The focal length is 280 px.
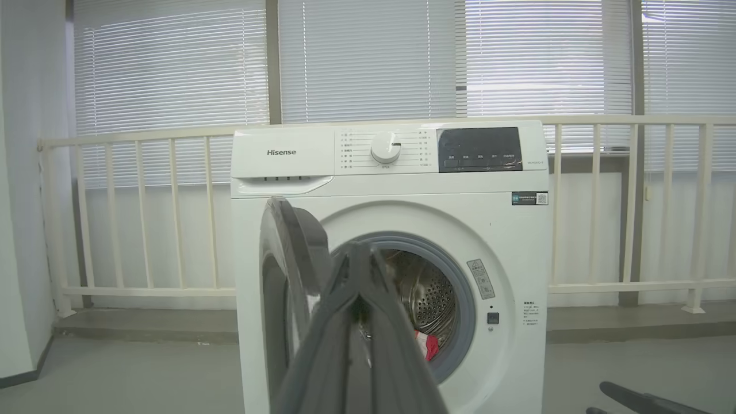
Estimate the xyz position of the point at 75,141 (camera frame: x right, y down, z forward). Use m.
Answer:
(-1.453, -0.404, 1.316)

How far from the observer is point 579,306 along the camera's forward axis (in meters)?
1.55

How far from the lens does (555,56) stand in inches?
52.36

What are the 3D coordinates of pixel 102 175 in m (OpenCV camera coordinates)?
(-1.366, -0.240, 1.385)

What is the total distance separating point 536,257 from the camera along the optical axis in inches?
19.69

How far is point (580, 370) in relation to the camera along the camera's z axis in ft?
3.50

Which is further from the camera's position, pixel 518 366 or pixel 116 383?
pixel 116 383

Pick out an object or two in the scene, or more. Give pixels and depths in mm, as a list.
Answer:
- white railing (144,138): 1316 mm

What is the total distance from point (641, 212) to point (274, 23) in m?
2.11

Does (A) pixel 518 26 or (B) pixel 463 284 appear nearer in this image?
(B) pixel 463 284

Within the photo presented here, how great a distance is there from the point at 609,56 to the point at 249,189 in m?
1.79

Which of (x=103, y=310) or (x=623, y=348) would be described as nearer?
(x=623, y=348)

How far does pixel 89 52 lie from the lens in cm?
142.5

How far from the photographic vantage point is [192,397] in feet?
3.24

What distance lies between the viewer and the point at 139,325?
1398 millimetres

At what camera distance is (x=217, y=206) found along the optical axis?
140.2 centimetres

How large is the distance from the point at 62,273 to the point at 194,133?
1.11 metres

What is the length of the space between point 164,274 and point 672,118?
8.673 feet
